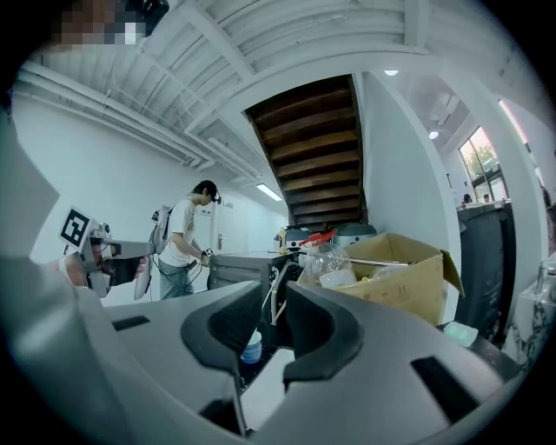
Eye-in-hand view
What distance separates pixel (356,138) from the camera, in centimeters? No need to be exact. Approximately 130 cm
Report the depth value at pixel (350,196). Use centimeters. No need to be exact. Approximately 204 cm
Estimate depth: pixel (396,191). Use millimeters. Approximately 970 mm
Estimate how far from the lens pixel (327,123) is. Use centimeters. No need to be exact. Approximately 130 cm
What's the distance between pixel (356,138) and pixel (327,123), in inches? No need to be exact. Approximately 15 in
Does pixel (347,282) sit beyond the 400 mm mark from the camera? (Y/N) Y
